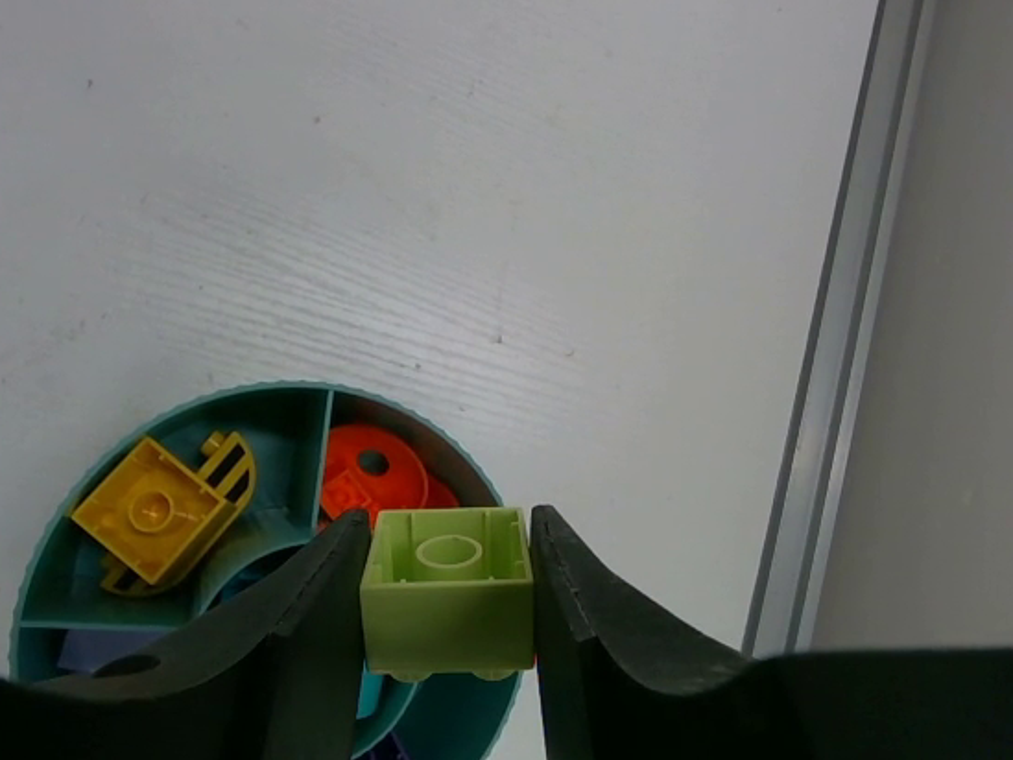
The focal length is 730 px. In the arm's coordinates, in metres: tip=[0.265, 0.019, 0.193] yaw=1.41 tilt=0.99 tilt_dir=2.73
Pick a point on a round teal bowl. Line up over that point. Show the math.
Round teal bowl: at (447, 718)
Spot straight below the gripper: (452, 523)
Gap right in the picture ~ 0.035 m
Gap up in the picture ~ -0.075 m
Picture right, in the arm's axes = (cos(yaw), sin(yaw)) = (cos(1.41), sin(1.41)) = (0.160, 0.987)
Picture up, in the arm's axes = (-sin(yaw), cos(yaw)) = (-0.987, 0.160)
Move = gap right * picture right + gap up * picture up = 0.035 * (0.160, 0.987) + (-0.075) * (-0.987, 0.160) = (0.080, 0.023) m
Target = tip + move = (0.265, 0.019) + (0.080, 0.023) = (0.345, 0.042) m
Distance to move = sqrt(0.080**2 + 0.023**2) = 0.083 m
Lined up before moving (within 0.02 m)? 0.083 >= 0.02, so no
